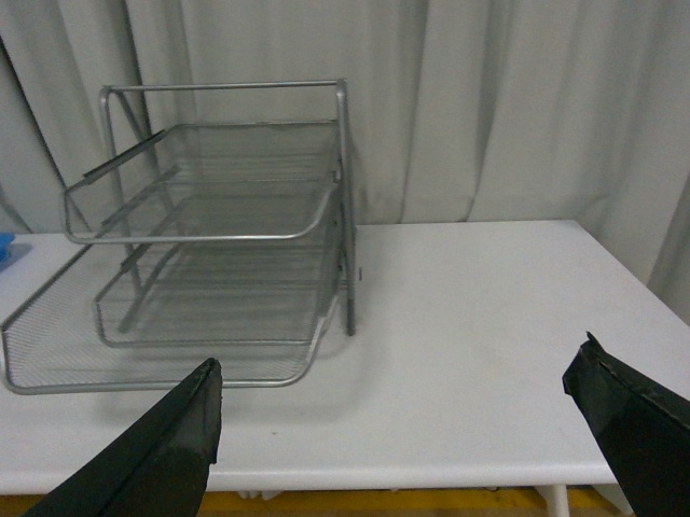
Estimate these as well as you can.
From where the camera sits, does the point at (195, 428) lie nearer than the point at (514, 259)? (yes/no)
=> Yes.
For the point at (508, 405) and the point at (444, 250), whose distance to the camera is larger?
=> The point at (444, 250).
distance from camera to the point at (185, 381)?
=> 8.8cm.
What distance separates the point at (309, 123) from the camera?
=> 63.9cm.
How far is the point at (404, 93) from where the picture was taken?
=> 62.2cm.
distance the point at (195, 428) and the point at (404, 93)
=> 61.8cm.
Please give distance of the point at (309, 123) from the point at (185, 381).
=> 59.9cm.
